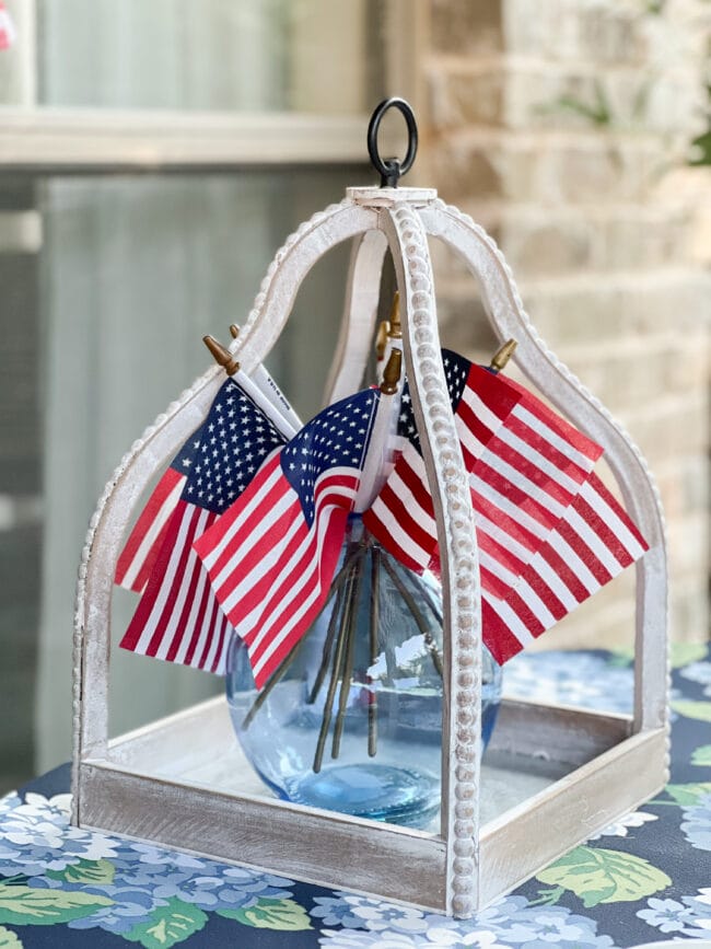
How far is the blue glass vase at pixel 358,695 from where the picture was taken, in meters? 1.506 m
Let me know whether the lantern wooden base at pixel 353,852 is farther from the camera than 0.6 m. yep
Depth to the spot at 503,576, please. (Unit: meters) 1.519 m
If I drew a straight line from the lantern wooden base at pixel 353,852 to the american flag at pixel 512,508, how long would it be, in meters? 0.260 m
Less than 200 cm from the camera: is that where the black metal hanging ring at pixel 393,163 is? yep
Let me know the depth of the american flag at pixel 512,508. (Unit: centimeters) 153.1 cm
